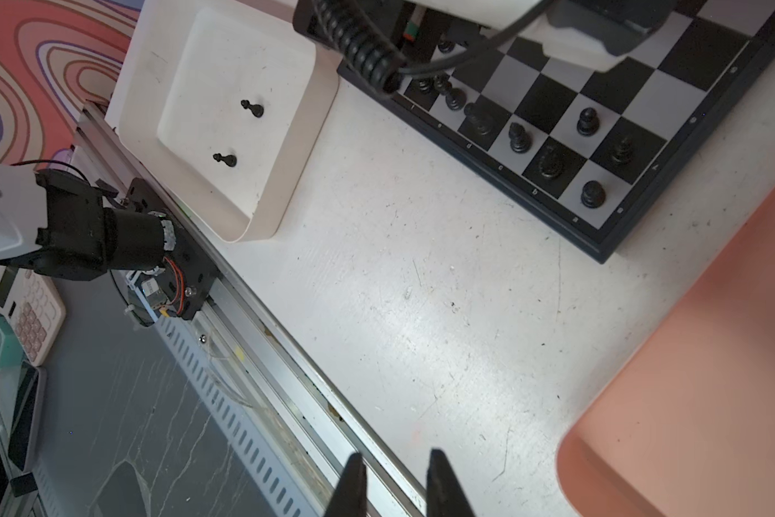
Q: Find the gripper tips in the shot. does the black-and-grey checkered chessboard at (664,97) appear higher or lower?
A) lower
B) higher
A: B
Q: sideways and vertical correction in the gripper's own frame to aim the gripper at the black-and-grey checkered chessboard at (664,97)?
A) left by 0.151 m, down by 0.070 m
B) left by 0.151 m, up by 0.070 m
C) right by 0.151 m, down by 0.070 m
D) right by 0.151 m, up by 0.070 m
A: D
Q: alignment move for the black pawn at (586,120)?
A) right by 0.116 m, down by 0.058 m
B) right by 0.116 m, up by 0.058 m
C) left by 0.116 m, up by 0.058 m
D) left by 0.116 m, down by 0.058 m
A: B
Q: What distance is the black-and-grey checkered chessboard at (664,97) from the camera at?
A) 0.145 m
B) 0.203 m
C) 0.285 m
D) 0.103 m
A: B
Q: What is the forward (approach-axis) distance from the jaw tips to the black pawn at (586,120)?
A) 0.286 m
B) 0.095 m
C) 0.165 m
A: C
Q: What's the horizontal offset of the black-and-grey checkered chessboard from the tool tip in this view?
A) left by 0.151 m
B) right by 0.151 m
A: B
